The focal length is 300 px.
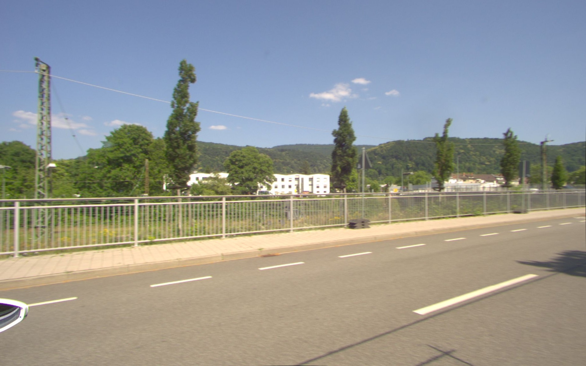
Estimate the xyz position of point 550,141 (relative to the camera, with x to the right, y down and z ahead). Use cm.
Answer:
(3461, -605, 4030)

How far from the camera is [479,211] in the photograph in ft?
53.8

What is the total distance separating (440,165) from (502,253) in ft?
36.3

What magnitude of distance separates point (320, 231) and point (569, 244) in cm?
711

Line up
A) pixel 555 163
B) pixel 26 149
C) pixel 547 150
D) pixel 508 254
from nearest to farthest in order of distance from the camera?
pixel 508 254
pixel 555 163
pixel 547 150
pixel 26 149

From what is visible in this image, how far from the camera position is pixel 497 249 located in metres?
7.72

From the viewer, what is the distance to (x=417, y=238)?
9.97m

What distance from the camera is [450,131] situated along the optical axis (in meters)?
17.2

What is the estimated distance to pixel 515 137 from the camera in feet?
66.2

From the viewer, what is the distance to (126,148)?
7713cm

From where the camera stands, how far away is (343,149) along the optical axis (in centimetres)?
1390

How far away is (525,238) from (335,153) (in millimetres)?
7657

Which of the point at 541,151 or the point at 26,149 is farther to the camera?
the point at 26,149

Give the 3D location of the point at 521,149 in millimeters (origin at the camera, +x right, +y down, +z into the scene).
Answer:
(15423, -2571, 20299)

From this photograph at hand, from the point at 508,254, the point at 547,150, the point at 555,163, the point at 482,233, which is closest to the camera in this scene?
the point at 508,254

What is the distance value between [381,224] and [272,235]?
521 cm

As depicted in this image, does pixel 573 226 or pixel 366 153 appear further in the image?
pixel 573 226

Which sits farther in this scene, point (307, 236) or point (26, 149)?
point (26, 149)

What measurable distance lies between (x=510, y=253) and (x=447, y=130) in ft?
38.2

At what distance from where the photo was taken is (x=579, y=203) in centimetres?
2219

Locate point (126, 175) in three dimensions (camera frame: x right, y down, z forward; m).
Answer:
(-43.43, -3.18, 78.11)

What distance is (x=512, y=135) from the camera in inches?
808

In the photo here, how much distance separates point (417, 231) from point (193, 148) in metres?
8.62
